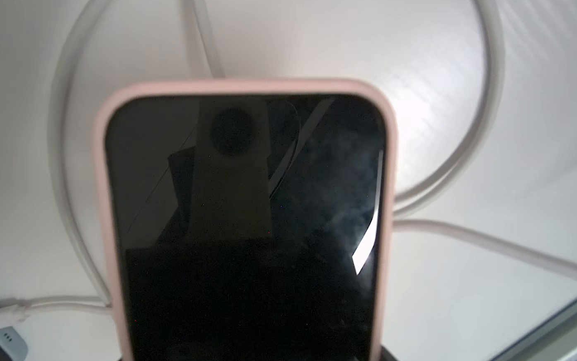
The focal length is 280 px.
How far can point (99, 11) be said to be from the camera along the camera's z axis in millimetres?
108

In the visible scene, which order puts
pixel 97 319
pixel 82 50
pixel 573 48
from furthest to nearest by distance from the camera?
1. pixel 97 319
2. pixel 573 48
3. pixel 82 50

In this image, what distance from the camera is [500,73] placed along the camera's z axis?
5.26 inches

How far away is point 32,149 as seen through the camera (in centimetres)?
12.2

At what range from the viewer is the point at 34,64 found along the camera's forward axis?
4.36 inches

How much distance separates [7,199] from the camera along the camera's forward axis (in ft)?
0.423

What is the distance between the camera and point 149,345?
69 mm

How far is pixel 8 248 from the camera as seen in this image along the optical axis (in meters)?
0.138

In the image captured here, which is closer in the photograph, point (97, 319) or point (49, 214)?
point (49, 214)

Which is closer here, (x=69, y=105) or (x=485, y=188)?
(x=69, y=105)

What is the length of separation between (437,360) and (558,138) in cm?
14.7

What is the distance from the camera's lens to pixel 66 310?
0.156 meters

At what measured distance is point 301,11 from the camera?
116mm

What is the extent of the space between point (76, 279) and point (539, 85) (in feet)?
0.828

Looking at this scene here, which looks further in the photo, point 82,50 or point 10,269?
point 10,269

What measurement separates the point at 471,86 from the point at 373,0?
57mm

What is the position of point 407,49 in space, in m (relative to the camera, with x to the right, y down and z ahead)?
(0.049, -0.051, 0.126)

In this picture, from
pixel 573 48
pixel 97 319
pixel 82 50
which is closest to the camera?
pixel 82 50

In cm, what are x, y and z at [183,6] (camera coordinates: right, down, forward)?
(-4.2, -6.5, 11.1)

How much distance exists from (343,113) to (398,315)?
15.4 cm

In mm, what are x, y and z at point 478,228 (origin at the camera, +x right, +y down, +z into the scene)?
(102, 25, 162)

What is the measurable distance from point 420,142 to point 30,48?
0.580 feet

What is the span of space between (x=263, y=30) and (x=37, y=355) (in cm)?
23.9
